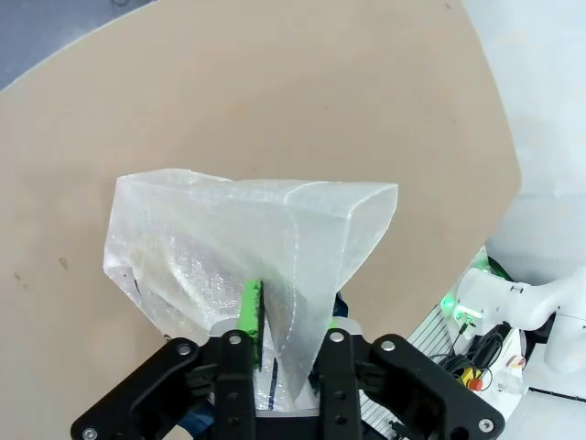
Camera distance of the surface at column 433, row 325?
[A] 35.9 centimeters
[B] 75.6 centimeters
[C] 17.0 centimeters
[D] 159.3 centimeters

B

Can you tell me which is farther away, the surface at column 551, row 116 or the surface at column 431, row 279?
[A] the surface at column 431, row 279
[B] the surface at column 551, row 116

B

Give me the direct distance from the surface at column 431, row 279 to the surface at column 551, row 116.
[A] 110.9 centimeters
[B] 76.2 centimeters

B

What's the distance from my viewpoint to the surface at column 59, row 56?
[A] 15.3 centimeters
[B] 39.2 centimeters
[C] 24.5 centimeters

C

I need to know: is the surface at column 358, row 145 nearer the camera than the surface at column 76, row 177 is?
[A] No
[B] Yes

A

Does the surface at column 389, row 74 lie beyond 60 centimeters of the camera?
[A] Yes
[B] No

B

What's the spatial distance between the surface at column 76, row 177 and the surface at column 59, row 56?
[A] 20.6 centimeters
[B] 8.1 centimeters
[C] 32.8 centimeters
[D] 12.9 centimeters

D

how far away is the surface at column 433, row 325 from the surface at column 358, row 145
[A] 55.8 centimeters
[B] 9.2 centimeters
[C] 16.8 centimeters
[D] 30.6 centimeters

A

